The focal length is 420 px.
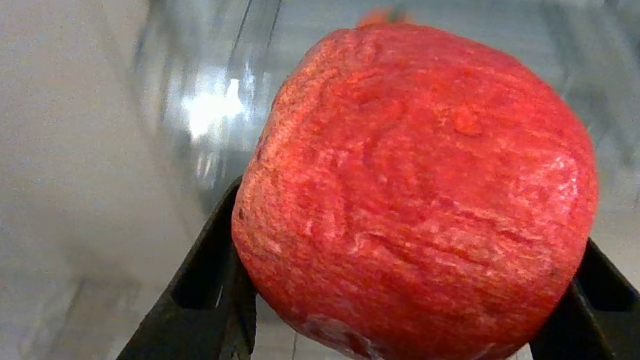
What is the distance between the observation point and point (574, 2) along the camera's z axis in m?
0.549

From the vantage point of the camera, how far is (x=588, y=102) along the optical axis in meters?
0.453

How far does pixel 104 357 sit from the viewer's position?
1005mm

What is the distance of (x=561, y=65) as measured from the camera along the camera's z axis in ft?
1.608

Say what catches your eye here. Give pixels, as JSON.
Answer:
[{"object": "drawer", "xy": [204, 102]}]

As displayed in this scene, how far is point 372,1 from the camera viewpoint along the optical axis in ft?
1.797
